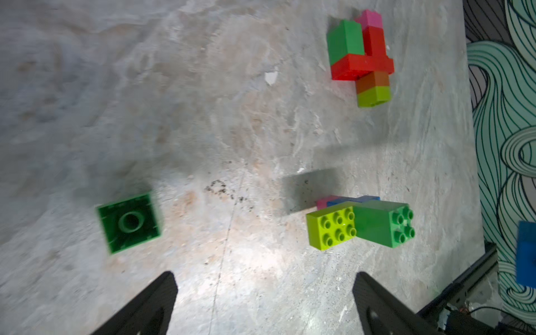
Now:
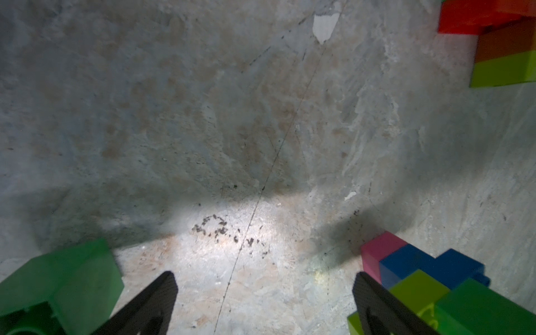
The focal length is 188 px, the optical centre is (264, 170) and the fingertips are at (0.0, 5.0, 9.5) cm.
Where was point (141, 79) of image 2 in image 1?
[178, 102]
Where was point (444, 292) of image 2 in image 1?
[357, 203]
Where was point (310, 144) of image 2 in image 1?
[271, 137]
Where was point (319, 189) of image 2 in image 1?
[280, 165]
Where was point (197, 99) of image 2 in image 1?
[207, 112]
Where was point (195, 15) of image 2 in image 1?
[206, 72]
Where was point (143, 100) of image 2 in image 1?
[179, 113]
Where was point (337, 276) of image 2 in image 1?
[301, 228]
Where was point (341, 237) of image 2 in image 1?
[299, 199]
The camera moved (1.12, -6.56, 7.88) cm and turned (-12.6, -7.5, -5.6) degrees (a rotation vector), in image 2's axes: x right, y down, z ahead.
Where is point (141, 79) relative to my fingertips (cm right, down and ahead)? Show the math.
In image 1: (178, 102)
Lens distortion: small
Without the rotation = (178, 102) rotated by (12.6, 7.5, 5.6) degrees = (208, 48)
Shift in x = 208 - 141 = 67 px
Pixels from centre = 208 - 264 = -56 px
Depth = (focal length * move right - pixels from centre * move ahead) / shift = (188 * 1.12 - (-56) * 7.88) / 67 = (210.56 - (-441.28)) / 67 = 651.84 / 67 = 9.7 cm
Right of the camera ≈ -6.4 cm
Down from the camera ≈ -4.4 cm
From the fingertips = (right, down, depth) - fingertips = (-6.4, -4.4, 9.7) - (0.0, 5.0, 9.5) = (-6.4, -9.4, 0.2) cm
Is that point where the fingertips would close? no
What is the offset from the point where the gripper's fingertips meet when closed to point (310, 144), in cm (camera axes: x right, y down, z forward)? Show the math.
In image 1: (271, 137)
Lens distortion: small
Without the rotation = (271, 137) rotated by (12.6, 7.5, 5.6) degrees = (303, 93)
Shift in y = 93 - 144 = -51 px
Pixels from centre = 93 - 170 = -77 px
Depth = (focal length * move down - pixels from centre * move ahead) / shift = (188 * (-6.56) - (-77) * 7.88) / (-51) = (-1233.28 - (-606.76)) / (-51) = -626.52 / (-51) = 12.3 cm
Right of the camera = (x - centre x) * depth / focal length = (310 - 264) * 12.3 / 188 = 3.0 cm
Down from the camera = (y - centre y) * depth / focal length = (144 - 170) * 12.3 / 188 = -1.7 cm
From the fingertips = (right, down, depth) - fingertips = (3.0, -1.7, 12.3) - (0.0, 5.0, 9.5) = (3.0, -6.7, 2.8) cm
Is that point where the fingertips would close? no
